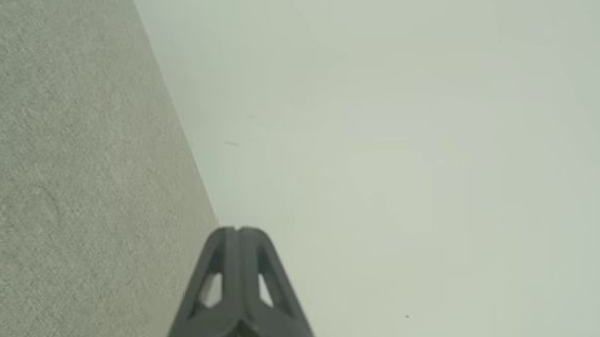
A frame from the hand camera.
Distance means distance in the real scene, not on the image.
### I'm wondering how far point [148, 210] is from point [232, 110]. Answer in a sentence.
The distance separating point [232, 110] and point [148, 210] is roughly 33.1 cm.

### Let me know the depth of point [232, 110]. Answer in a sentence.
Point [232, 110] sits 61.8 cm from the camera.

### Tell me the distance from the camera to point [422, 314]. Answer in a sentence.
The range from the camera to point [422, 314] is 81.8 cm.

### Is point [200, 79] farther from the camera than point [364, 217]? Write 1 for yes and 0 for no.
0

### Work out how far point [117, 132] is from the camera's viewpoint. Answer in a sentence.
Point [117, 132] is at a depth of 27.7 cm.

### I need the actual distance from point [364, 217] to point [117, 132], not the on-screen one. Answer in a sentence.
The distance separating point [364, 217] and point [117, 132] is roughly 48.6 cm.

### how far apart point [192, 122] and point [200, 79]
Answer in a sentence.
Point [192, 122] and point [200, 79] sit about 5.7 cm from each other.

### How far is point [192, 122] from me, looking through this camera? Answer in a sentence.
In this image, the depth of point [192, 122] is roughly 61.9 cm.

